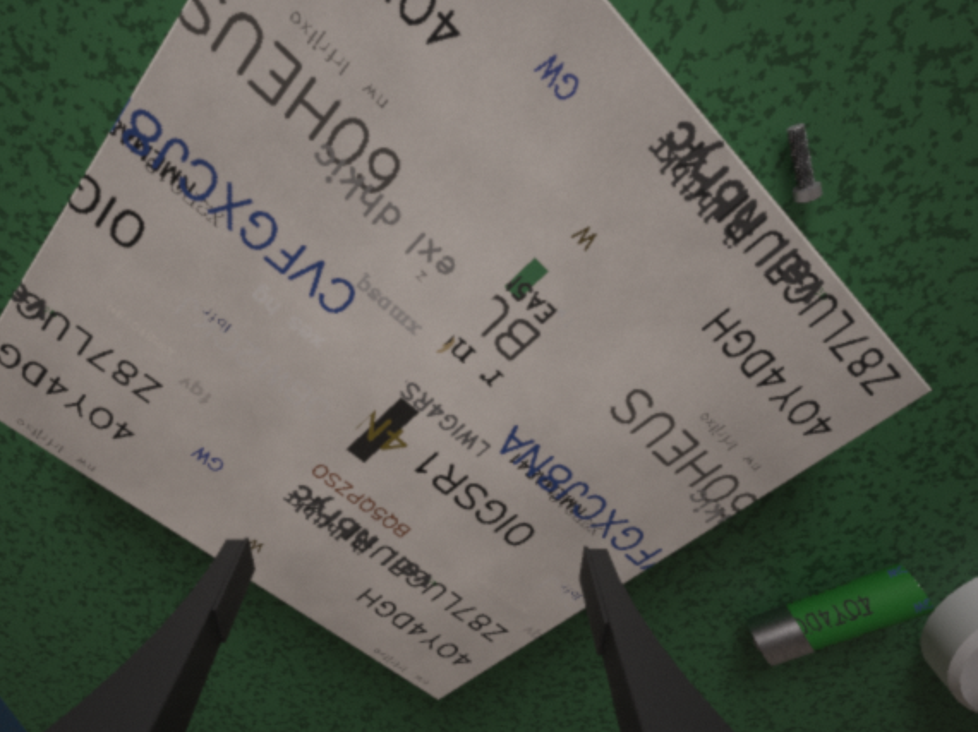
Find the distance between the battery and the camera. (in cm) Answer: 24.5 cm
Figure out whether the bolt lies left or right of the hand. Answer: right
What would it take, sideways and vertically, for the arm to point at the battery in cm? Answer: right by 18.1 cm, down by 9.8 cm
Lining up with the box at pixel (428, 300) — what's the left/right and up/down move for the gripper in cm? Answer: right by 0.1 cm, up by 5.4 cm
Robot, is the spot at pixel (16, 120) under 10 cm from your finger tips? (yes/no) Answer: no
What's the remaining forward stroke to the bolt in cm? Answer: 8.3 cm
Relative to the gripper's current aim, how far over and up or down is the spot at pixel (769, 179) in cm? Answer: right by 11.2 cm, up by 8.3 cm
